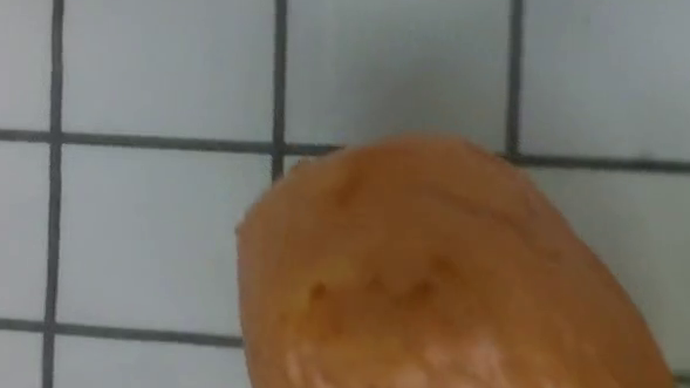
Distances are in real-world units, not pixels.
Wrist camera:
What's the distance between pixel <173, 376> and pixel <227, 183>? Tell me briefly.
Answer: As the crow flies, pixel <173, 376> to pixel <227, 183> is 41 mm.
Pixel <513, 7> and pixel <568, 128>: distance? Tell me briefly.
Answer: distance from pixel <513, 7> to pixel <568, 128> is roughly 26 mm
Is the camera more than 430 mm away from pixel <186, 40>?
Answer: no
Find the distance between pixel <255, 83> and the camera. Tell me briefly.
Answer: The camera depth at pixel <255, 83> is 217 mm.
